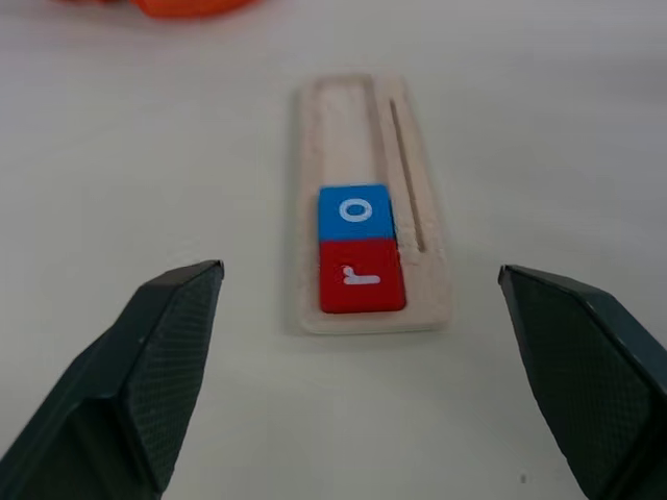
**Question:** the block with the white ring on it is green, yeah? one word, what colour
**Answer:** Blue

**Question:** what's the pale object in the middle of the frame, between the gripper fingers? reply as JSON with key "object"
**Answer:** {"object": "wooden tray"}

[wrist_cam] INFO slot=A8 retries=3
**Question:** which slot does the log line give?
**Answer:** slot A8

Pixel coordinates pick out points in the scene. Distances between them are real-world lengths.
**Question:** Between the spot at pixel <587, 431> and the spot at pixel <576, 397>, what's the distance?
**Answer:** 0.006 m

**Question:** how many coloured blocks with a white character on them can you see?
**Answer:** two blocks

